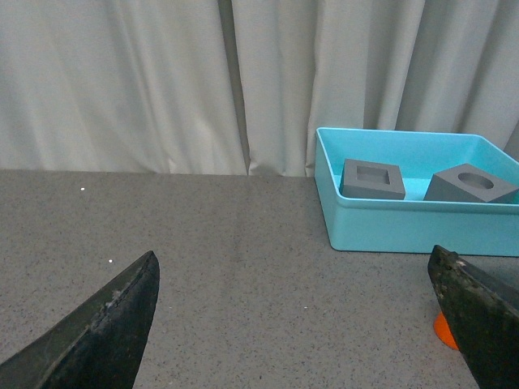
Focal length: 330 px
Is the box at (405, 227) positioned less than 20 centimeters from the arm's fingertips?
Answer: No
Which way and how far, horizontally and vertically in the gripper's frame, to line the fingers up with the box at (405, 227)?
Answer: Right 19.7 centimeters and down 19.4 centimeters
